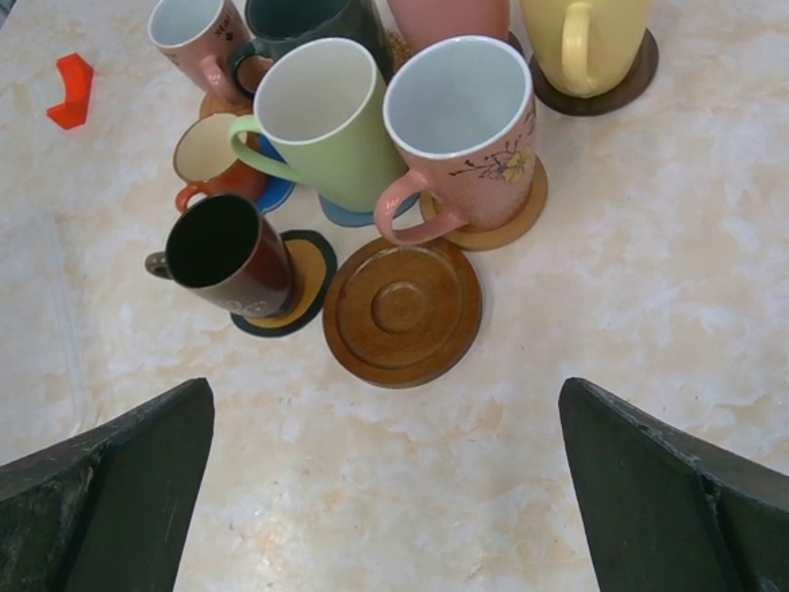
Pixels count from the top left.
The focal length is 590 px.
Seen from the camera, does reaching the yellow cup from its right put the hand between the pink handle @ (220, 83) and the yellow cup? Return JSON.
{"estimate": "no"}
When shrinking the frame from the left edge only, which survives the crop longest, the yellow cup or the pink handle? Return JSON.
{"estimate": "the yellow cup"}
